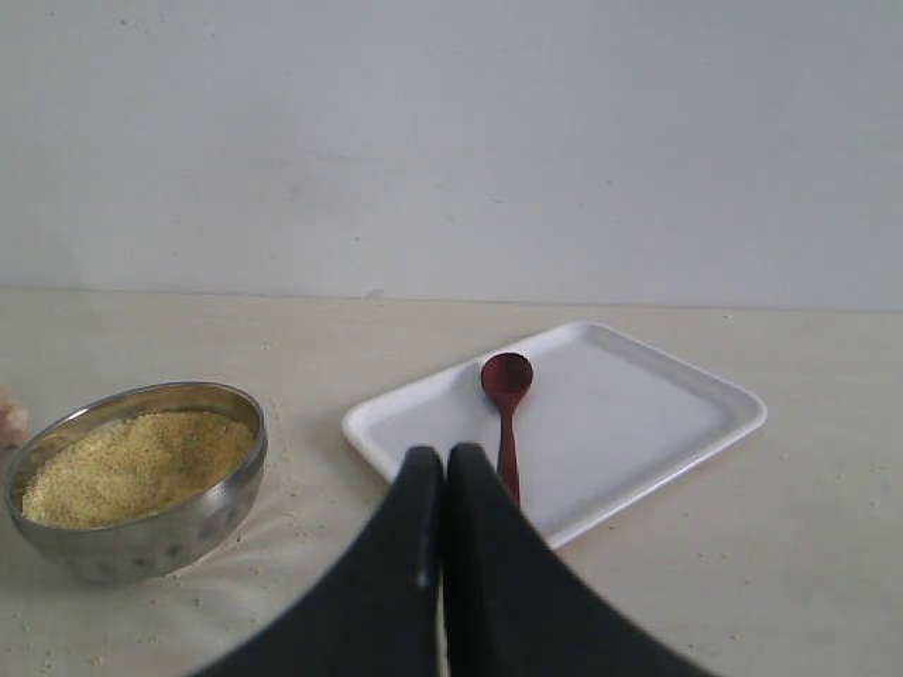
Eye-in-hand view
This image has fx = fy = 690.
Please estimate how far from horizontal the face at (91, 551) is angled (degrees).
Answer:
77°
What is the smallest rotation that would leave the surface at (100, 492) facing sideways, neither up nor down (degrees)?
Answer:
76°
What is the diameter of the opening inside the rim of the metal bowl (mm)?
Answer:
133 millimetres
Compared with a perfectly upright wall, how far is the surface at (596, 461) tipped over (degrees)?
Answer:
89°
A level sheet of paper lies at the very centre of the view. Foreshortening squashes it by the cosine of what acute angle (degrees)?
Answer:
62°
